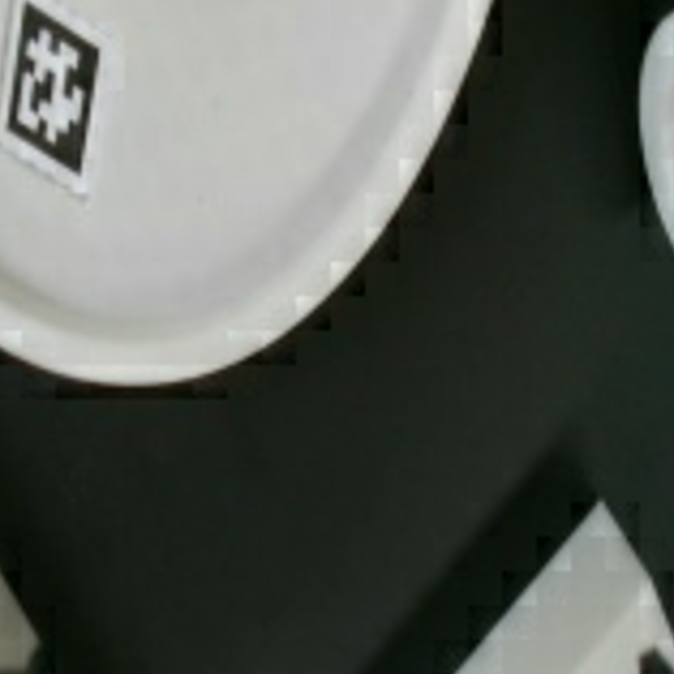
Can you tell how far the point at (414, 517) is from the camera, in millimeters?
That's 206 millimeters.

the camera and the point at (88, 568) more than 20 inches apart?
no

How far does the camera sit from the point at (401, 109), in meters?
Roughly 0.177 meters.

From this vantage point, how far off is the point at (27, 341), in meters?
Approximately 0.172 meters.

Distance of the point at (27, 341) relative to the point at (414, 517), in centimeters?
About 11.3 centimeters, straight-line.

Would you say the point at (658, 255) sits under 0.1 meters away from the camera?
no

